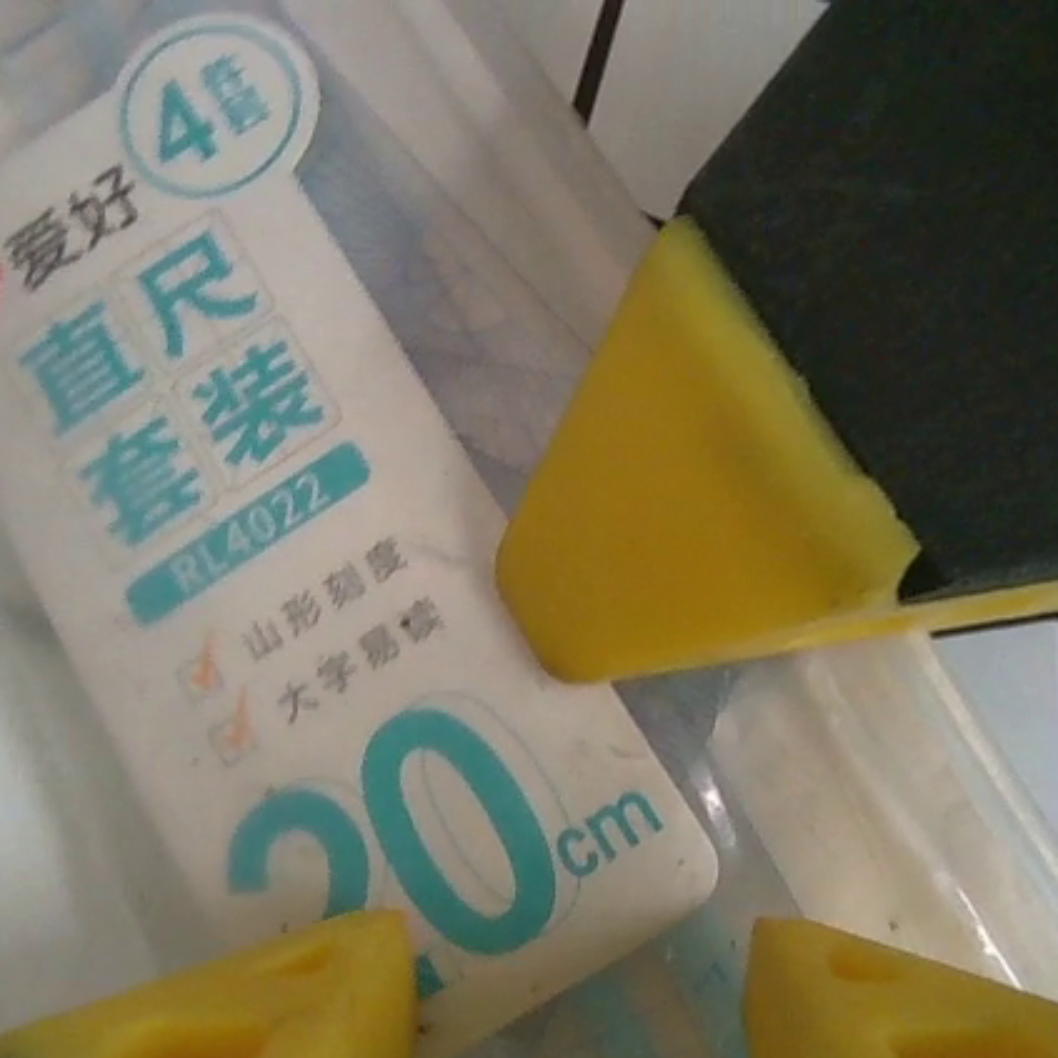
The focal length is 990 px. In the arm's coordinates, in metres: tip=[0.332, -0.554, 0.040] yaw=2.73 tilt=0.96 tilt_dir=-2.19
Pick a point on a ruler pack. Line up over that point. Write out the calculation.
Ruler pack: at (271, 501)
Where the gripper would land: (578, 966)
Offset right in the image ≈ -0.034 m
Offset up in the image ≈ 0.042 m
Image right, in the arm's axes = (cos(yaw), sin(yaw)) = (cos(2.73), sin(2.73)) = (-0.916, 0.400)
Image up, in the arm's axes = (-sin(yaw), cos(yaw)) = (-0.400, -0.916)
Move = offset right × image right + offset up × image up = -0.034 × (-0.916, 0.400) + 0.042 × (-0.400, -0.916) = (0.014, -0.052) m
New position = tip + move = (0.332, -0.554) + (0.014, -0.052) = (0.346, -0.606) m
Length of the move = √(0.014² + (-0.052)²) = 0.054 m
Lined up before the move (within 0.02 m)? 0.054 ≥ 0.02, so no
